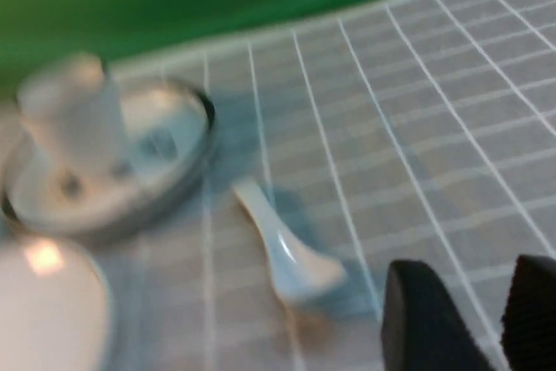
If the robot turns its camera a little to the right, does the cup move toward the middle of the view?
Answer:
no
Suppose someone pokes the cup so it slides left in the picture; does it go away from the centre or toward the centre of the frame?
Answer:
away from the centre
